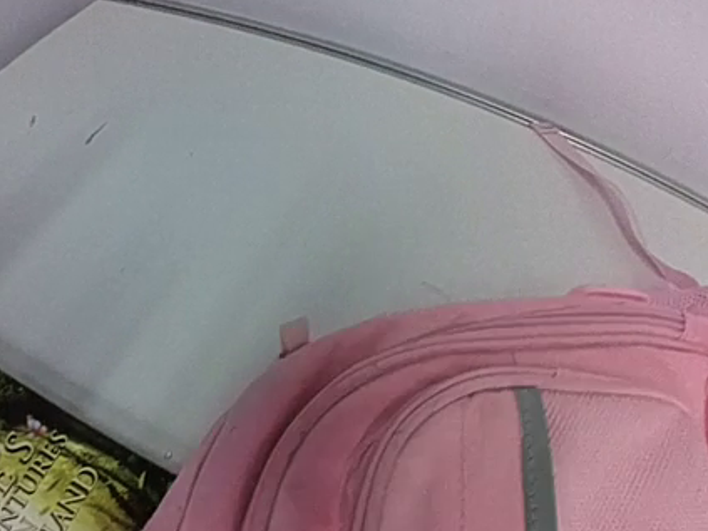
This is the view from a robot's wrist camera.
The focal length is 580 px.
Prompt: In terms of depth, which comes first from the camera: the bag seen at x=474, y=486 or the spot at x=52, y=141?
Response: bag seen at x=474, y=486

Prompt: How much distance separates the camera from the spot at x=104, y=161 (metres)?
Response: 0.388

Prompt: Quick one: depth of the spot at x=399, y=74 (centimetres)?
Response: 52.9

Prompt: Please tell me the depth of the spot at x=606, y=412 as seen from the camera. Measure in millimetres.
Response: 195

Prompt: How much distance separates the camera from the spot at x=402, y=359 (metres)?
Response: 0.204

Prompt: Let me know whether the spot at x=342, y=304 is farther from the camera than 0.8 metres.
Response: No

